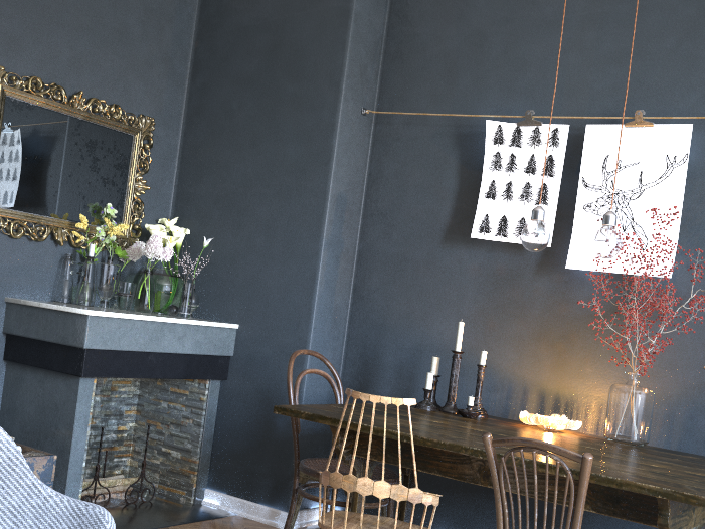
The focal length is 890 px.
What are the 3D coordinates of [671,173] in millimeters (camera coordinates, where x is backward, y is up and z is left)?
(-3762, 378, -1330)

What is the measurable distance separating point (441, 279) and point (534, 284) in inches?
19.4

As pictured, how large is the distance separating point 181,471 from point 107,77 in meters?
2.09

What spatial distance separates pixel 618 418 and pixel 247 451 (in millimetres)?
1953

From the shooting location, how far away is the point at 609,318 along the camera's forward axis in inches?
154

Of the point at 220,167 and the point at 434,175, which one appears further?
the point at 220,167

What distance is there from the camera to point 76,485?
3980mm

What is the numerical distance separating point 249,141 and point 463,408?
1.82m

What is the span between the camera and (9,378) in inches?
167

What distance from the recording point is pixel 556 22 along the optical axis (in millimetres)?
4239

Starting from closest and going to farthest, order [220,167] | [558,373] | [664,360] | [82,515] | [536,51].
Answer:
[82,515], [664,360], [558,373], [536,51], [220,167]

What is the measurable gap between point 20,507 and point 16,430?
7.57 ft

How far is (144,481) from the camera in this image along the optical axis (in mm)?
4824

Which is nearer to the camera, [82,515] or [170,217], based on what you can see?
[82,515]

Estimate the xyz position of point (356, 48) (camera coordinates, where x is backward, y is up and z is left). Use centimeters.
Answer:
(-458, 109, -2)

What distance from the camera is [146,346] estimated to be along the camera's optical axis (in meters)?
4.21

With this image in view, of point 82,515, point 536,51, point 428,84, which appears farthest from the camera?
point 428,84

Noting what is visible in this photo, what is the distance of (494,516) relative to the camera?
4.10 m

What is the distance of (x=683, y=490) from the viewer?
2.51 meters

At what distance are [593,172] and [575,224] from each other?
239mm

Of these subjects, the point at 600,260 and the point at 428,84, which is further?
the point at 428,84

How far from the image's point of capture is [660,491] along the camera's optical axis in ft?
8.24

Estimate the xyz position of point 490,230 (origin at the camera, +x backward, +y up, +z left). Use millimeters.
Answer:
(-4190, 156, -644)
